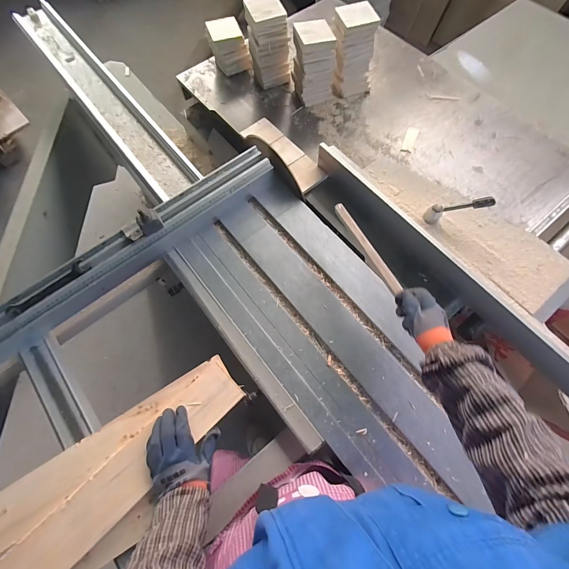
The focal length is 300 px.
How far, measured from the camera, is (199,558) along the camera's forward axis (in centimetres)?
41.5

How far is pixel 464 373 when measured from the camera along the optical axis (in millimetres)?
419

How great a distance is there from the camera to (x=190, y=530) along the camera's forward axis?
1.425 ft

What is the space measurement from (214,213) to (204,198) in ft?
0.208

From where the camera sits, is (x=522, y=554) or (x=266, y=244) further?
(x=266, y=244)

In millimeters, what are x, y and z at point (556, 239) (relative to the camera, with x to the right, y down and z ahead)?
(673, -111, 742)

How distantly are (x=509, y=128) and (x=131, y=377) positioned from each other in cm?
167.7

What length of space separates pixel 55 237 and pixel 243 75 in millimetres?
961

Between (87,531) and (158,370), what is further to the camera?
(158,370)

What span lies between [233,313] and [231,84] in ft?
2.436

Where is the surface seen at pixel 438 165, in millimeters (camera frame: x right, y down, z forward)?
(406, -312, 788)

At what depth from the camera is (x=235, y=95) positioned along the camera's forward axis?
36.31 inches

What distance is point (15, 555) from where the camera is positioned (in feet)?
1.561

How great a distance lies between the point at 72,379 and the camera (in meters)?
1.162

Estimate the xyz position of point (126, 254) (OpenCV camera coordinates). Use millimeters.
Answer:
(-343, -65, 654)

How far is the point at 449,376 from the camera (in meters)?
0.427

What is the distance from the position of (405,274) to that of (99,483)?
712 mm

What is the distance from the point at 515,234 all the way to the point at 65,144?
1.648m

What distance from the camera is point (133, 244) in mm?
655

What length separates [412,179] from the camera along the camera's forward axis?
28.12 inches

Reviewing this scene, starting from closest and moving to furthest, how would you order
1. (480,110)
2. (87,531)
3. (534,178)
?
1. (87,531)
2. (534,178)
3. (480,110)

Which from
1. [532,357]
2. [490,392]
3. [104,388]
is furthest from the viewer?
[104,388]
